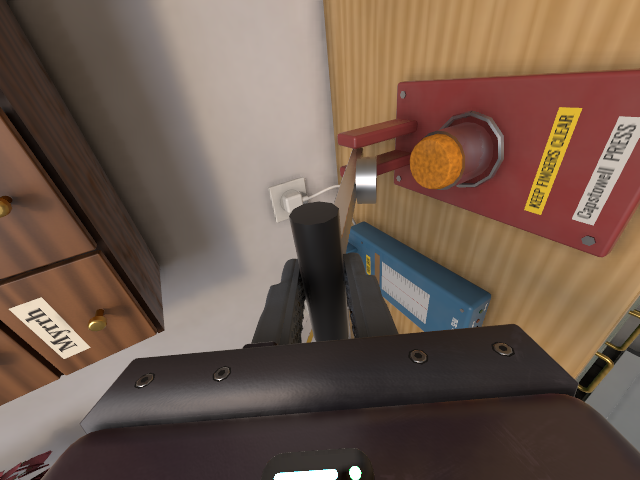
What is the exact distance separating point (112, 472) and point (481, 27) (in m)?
0.398

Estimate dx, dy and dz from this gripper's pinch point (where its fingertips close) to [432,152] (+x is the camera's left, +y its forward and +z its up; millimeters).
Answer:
(-117, 114, 112)

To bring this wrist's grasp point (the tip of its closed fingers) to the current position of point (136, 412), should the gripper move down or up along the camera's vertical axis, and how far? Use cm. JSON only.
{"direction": "down", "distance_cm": 2.1}

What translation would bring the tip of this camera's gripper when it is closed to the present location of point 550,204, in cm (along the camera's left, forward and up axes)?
(-22.7, 9.6, 5.4)

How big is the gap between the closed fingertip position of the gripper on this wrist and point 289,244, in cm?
47.7

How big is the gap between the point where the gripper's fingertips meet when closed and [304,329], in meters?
0.283

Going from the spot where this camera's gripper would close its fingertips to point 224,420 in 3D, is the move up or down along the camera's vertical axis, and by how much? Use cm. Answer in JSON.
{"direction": "down", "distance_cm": 2.1}

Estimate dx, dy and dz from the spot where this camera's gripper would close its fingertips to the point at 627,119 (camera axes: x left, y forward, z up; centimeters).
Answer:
(-23.0, 3.4, 11.0)

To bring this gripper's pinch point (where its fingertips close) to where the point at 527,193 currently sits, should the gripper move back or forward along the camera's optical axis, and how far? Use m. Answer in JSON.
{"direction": "forward", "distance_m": 0.110}

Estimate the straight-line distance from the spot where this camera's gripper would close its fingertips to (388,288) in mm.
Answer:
379

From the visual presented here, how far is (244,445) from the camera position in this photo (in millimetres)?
50

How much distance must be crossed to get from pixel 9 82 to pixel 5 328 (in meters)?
0.234

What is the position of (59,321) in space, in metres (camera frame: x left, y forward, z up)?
(0.282, 0.282, -0.088)

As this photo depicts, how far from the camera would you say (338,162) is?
59.2 centimetres

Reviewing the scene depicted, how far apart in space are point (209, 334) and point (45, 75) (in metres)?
0.531

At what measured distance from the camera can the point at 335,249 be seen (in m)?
0.126

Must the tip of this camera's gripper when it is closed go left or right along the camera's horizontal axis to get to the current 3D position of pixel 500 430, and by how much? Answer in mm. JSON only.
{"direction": "right", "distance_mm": 30}

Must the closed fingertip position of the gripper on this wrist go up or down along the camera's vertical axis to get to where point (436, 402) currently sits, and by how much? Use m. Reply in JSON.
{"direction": "down", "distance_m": 0.017}

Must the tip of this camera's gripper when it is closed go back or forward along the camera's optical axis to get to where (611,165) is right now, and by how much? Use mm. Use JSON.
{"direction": "forward", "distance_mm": 50}

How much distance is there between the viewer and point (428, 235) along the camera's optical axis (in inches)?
17.18
